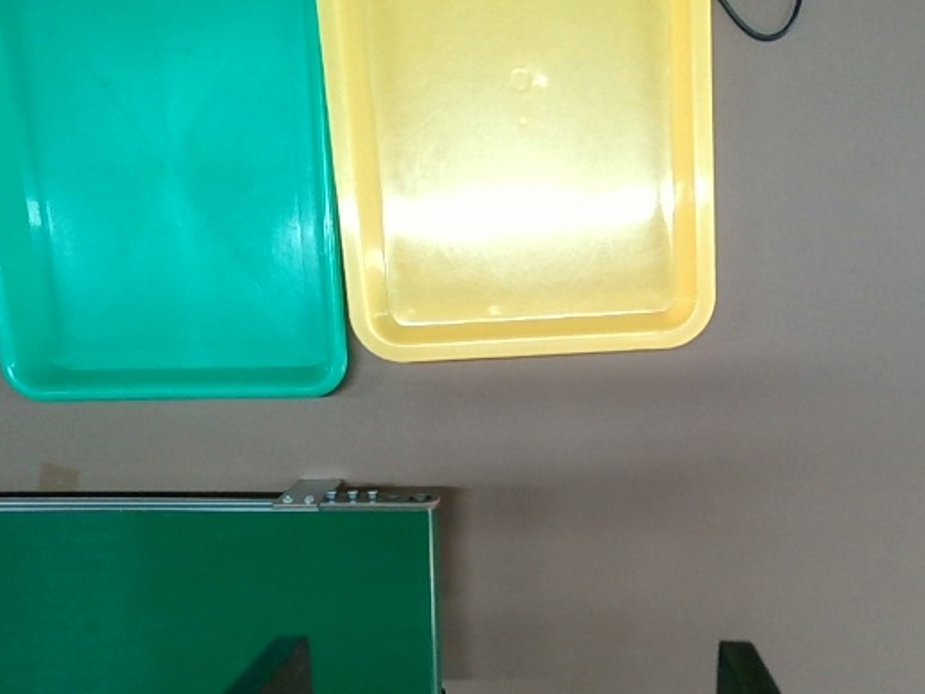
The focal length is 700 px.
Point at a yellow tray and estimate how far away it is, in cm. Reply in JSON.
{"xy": [523, 117], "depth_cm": 50.2}
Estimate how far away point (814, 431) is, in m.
0.549
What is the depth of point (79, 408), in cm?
53.2
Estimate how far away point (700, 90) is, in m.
0.476
